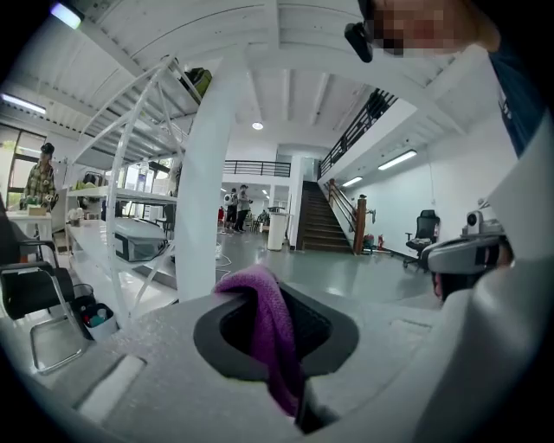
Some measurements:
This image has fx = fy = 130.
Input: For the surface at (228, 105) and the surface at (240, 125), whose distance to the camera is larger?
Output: That would be the surface at (240, 125).
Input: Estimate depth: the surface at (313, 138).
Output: Looks like 6.15 metres.
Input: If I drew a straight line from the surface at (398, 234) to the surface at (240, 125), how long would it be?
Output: 8.32 metres
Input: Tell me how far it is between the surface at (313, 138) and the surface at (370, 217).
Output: Somewhere around 4.96 metres.
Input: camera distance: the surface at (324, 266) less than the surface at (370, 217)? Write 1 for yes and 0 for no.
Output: 1
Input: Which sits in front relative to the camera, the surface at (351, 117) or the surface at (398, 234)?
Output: That's the surface at (398, 234).
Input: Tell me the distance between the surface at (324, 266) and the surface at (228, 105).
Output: It's about 2.24 metres.
